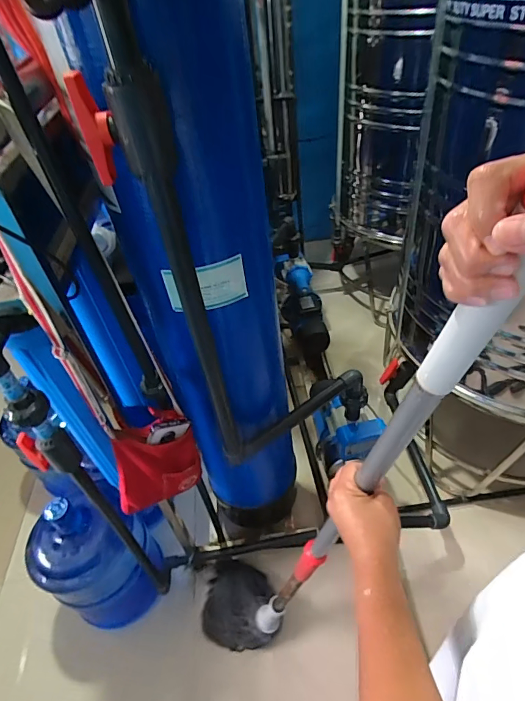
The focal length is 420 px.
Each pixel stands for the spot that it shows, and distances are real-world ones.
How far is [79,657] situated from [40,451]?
693mm

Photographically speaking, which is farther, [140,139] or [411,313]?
[411,313]

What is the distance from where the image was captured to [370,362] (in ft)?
5.796

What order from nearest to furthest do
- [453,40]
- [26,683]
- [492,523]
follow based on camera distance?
[453,40]
[492,523]
[26,683]

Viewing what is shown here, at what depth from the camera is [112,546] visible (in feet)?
3.290

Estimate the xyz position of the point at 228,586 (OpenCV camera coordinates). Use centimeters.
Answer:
(-9.1, 63.2, 114.4)

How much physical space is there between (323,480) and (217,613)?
47.1 centimetres

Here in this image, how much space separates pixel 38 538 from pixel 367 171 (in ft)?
5.157

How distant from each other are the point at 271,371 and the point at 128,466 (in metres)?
0.401

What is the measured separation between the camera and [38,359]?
0.678 m

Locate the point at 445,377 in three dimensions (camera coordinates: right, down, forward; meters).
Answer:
(0.133, 0.019, 0.304)

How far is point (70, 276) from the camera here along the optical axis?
1.963 ft

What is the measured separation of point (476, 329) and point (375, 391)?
1.562m

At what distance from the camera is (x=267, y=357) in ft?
3.231

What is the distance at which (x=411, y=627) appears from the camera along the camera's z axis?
1.172ft

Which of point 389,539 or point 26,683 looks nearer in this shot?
point 389,539

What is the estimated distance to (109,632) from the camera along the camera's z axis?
1108 mm

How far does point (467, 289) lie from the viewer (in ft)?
0.790

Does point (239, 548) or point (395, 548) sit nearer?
point (395, 548)

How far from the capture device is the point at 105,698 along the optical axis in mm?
1021

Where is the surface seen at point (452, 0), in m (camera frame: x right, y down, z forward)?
(0.329, -0.605, 0.703)

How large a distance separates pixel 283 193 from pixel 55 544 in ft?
5.029

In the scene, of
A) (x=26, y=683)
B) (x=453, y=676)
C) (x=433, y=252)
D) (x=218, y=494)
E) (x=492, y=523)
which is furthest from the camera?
(x=26, y=683)
